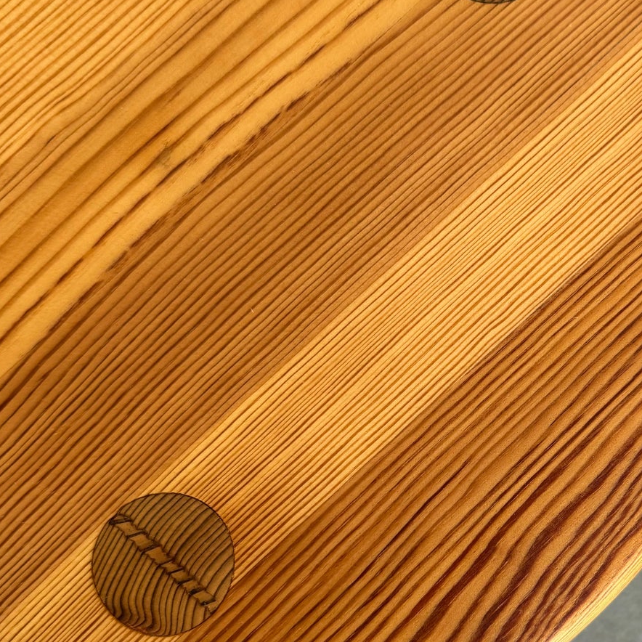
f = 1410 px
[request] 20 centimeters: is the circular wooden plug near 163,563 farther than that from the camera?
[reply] Yes
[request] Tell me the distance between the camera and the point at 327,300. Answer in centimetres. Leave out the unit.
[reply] 35.0
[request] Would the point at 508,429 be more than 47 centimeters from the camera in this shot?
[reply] No
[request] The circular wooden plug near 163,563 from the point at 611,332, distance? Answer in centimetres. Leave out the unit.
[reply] 12.3
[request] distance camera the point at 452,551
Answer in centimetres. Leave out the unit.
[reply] 34.4
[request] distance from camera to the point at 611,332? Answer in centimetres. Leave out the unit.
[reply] 34.9
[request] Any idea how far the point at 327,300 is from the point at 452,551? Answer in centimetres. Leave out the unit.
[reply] 6.9
